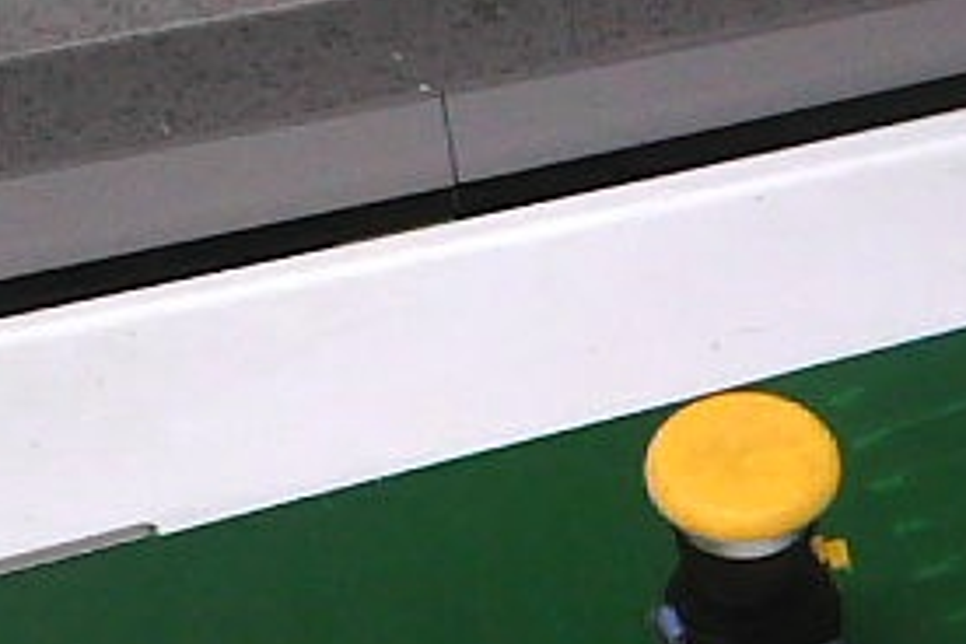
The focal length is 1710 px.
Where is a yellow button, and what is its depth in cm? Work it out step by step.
Position in the image: (743, 467)
Endpoints: (645, 467), (838, 467)
Span in pixels = 838 − 645 = 193 px
Physical span ≈ 3.6 cm
Distance = focal length × physical span ÷ span in pixels = 1710 × 3.6 ÷ 193 = 31.9 cm
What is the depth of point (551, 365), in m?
0.555
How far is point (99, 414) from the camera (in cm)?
55.1
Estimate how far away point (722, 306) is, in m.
0.569
